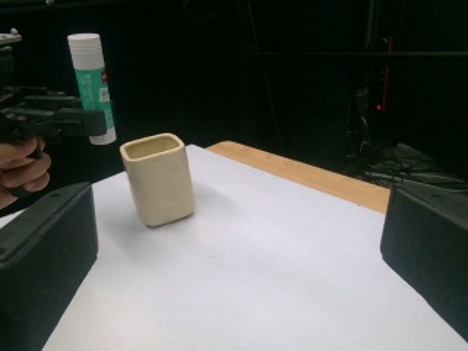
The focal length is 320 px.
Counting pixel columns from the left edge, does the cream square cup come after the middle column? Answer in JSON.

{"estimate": "no"}

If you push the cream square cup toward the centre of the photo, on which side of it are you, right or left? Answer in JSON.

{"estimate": "left"}

